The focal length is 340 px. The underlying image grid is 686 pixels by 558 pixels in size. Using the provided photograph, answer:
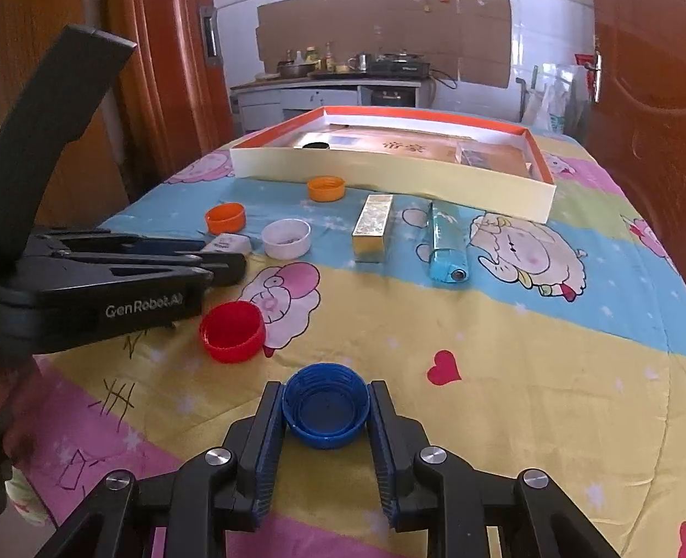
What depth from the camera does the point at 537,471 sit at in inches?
2.43

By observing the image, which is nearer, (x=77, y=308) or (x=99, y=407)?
(x=77, y=308)

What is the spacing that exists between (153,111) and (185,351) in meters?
0.352

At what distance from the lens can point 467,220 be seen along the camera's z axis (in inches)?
9.29

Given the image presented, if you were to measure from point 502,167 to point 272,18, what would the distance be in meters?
2.569

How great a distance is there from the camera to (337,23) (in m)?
1.872

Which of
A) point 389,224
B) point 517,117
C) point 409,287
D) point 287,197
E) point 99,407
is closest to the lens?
point 99,407

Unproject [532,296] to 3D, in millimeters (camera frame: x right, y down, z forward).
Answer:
(105, 8, 167)

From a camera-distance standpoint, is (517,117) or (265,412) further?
(517,117)

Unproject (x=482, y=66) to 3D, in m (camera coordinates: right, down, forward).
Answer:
(0.904, -1.377, 1.734)

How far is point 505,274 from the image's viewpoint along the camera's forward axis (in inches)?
7.22

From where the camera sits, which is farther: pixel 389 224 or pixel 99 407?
pixel 389 224

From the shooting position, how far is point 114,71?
7.3cm

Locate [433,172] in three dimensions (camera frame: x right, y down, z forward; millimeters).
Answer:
(71, -84, 251)

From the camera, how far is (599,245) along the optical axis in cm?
21.0

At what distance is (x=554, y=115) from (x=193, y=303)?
1680 mm

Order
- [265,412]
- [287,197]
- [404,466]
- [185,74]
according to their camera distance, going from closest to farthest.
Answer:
[404,466]
[265,412]
[287,197]
[185,74]

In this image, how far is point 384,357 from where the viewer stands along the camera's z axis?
0.463ft

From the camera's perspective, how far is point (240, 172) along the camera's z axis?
1.060ft

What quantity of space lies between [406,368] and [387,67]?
1.827m

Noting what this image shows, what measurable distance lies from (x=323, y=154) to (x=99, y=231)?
190 mm

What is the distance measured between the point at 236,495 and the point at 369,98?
6.628 ft

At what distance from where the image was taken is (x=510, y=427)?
109 millimetres
